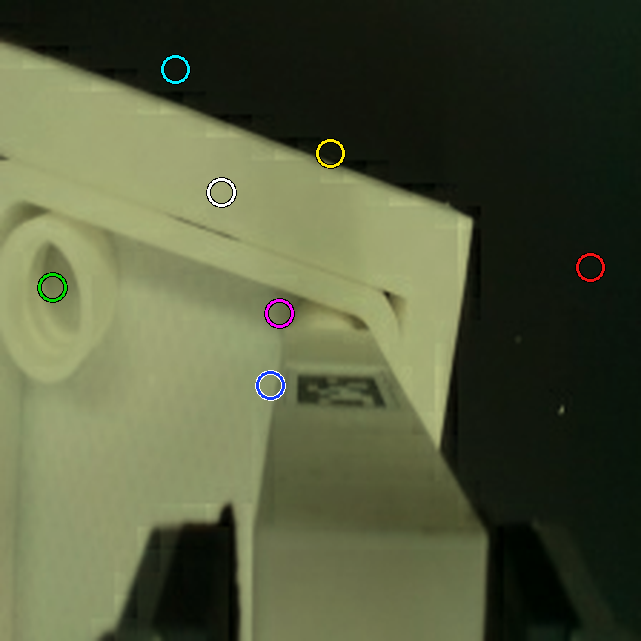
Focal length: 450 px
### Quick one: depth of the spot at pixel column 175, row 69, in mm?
178 millimetres.

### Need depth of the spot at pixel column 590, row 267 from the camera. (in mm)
199 millimetres.

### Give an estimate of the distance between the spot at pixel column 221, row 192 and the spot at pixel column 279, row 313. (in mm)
44 millimetres.

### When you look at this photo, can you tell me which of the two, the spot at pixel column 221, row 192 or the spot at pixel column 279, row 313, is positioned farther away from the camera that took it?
The spot at pixel column 279, row 313.

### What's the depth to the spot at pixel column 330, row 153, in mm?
186 millimetres.

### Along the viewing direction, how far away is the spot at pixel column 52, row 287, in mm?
181 millimetres.

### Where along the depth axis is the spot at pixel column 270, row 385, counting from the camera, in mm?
195 millimetres.

